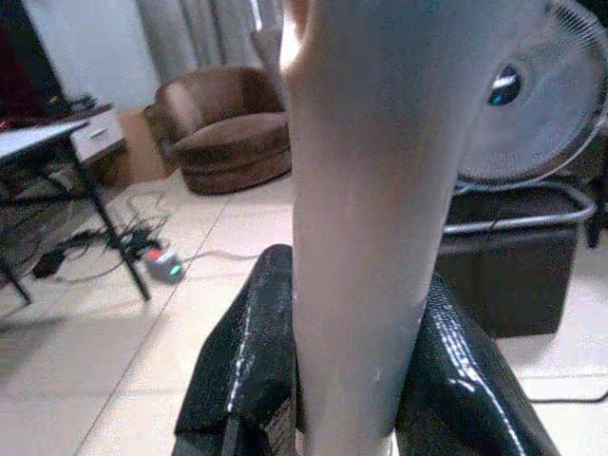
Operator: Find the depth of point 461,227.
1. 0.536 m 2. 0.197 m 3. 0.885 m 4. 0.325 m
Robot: 3
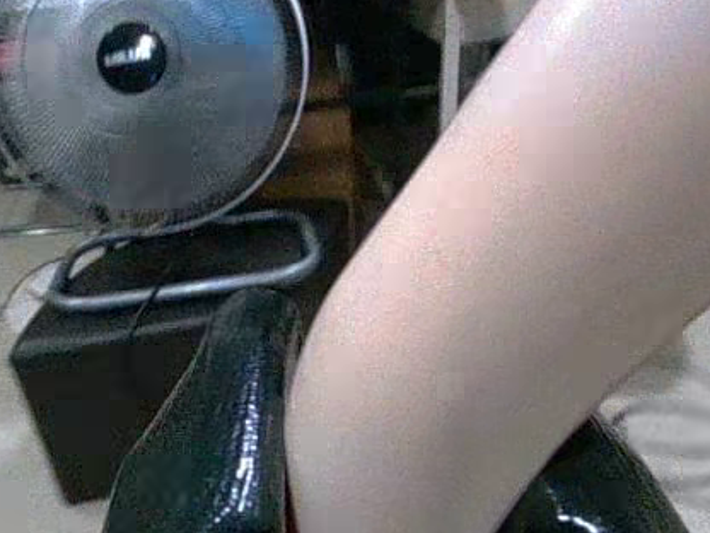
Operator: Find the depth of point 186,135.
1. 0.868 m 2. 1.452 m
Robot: 1
